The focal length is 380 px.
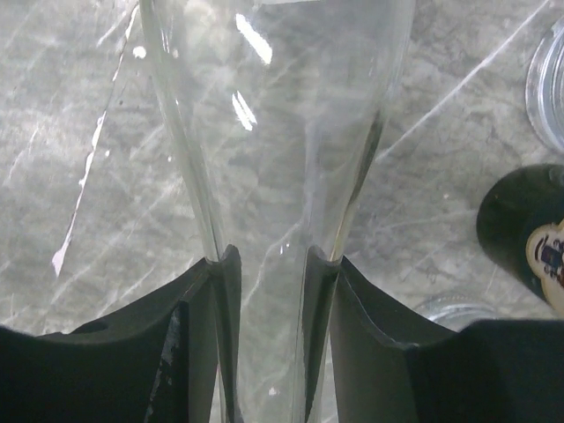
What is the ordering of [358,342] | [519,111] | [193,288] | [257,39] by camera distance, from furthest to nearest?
1. [519,111]
2. [257,39]
3. [193,288]
4. [358,342]

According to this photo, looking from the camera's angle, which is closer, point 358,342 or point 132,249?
point 358,342

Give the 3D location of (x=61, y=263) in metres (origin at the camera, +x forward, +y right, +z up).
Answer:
(0.249, -0.143, -0.034)

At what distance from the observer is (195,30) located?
0.21 m

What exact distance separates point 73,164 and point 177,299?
0.577 feet

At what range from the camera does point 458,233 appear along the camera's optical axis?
250 mm

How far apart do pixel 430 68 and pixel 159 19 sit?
0.15 m

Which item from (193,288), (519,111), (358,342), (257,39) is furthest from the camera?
(519,111)

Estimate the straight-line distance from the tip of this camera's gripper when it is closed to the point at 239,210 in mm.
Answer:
79

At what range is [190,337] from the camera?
0.10m

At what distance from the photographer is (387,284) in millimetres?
260

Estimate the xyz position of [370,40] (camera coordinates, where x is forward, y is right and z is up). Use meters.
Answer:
(0.209, 0.049, 0.095)

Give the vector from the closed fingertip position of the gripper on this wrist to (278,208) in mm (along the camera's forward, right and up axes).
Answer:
(68, 0, 20)

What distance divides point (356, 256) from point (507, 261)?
0.292 ft

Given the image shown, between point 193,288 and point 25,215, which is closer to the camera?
point 193,288

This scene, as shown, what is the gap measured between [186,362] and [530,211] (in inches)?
7.60

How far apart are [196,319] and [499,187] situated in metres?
0.21

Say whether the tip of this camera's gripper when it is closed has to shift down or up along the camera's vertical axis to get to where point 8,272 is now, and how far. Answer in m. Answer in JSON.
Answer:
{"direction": "down", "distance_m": 0.022}

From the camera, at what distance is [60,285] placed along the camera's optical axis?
0.834ft

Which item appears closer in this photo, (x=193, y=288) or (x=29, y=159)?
(x=193, y=288)

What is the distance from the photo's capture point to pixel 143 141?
0.23 meters

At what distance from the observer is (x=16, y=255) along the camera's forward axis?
9.72 inches

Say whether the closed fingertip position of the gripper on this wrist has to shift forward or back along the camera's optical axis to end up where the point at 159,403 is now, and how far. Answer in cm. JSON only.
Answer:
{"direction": "back", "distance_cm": 7.3}

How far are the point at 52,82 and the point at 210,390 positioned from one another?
0.633 ft

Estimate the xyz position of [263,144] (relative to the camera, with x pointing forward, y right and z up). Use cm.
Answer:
(21.5, -1.1, 3.8)

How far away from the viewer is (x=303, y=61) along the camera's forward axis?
208 mm

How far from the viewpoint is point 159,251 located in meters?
0.25
